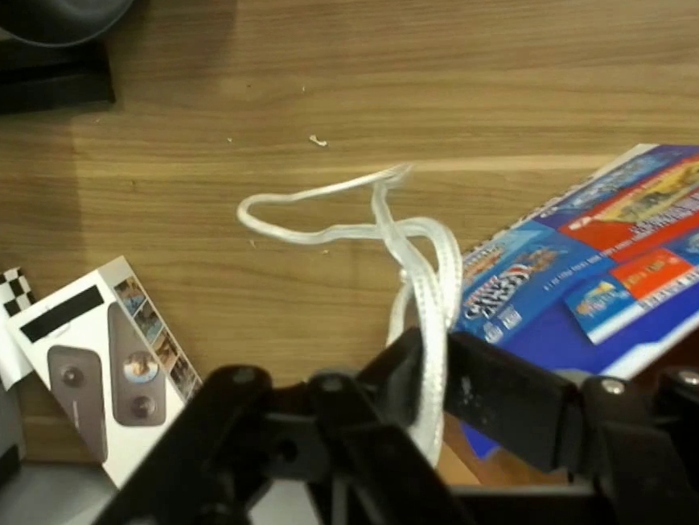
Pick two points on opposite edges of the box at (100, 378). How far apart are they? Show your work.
Real size ≈ 12.3 cm
Opposite edges: (59, 405), (171, 333)
Size in the image = √((171 − 59)² + (405 − 333)²) = 133 px
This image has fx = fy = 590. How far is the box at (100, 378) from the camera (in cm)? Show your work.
Depth = focal length × real size / size in the image = 590 × 12.3 / 133 = 54.6 cm
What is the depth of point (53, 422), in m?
0.635
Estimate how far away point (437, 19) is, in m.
0.508
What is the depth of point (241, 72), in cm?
53.3
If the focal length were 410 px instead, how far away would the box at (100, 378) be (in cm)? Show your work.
Depth = focal length × real size / size in the image = 410 × 12.3 / 133 = 37.9 cm
